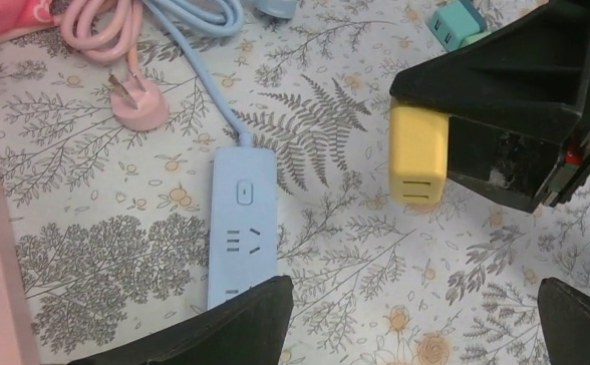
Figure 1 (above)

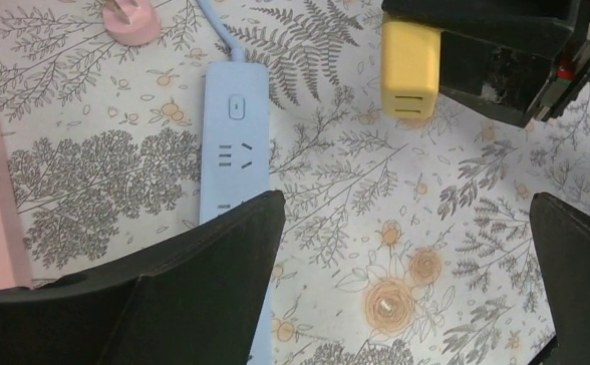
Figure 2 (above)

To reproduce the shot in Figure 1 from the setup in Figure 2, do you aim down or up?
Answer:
up
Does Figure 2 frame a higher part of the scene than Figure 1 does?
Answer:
no
